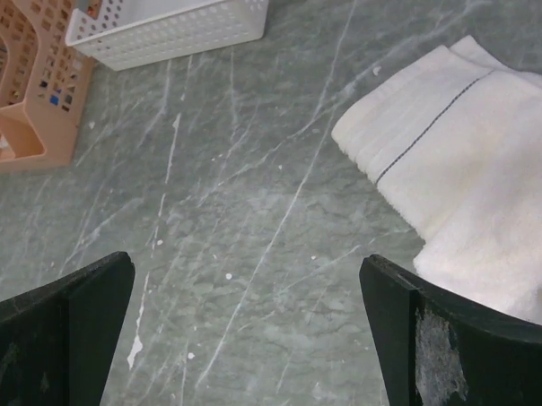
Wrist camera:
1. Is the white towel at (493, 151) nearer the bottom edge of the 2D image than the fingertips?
No.
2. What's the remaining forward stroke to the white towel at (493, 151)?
14.9cm.
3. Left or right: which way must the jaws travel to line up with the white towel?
Easy: right.
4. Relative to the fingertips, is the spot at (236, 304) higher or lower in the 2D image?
The spot at (236, 304) is lower in the 2D image.
